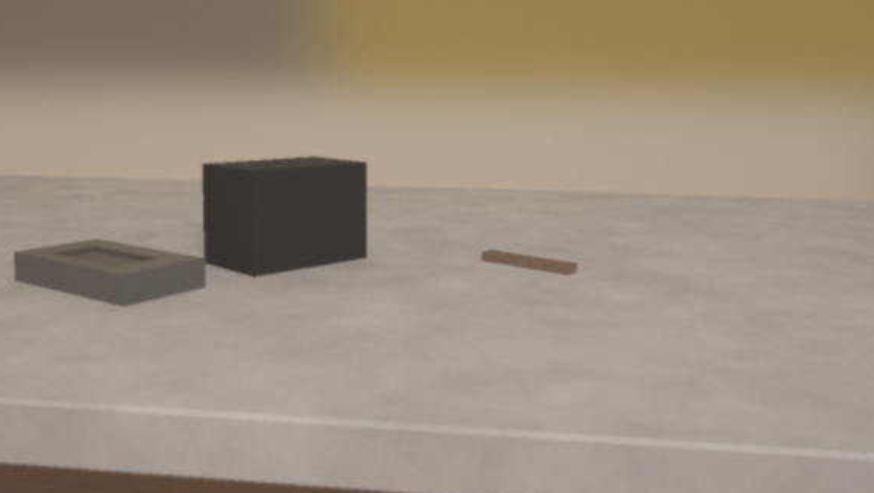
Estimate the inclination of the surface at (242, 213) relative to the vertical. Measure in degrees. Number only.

0

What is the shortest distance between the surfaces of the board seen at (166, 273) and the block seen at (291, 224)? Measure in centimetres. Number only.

4.1

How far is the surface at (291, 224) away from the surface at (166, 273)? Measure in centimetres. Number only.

10.5

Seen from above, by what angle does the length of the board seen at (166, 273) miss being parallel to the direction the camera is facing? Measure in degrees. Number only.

56

